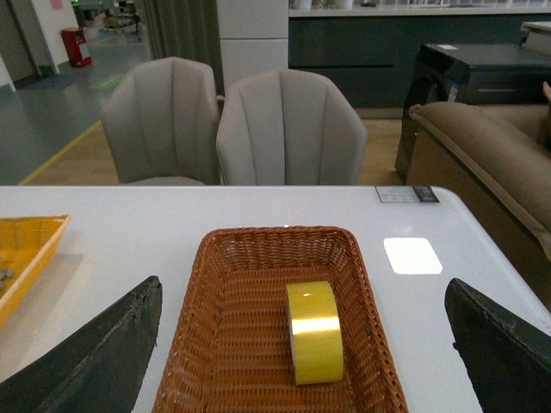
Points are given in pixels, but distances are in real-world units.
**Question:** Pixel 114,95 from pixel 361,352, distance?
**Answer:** 1.134 m

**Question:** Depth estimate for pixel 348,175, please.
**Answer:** 1.027 m

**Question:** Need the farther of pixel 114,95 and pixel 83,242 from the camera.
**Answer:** Pixel 114,95

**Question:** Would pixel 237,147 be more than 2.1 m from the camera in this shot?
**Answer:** No

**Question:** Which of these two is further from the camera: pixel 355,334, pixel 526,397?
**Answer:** Pixel 355,334

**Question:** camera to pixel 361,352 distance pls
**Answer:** 0.412 m

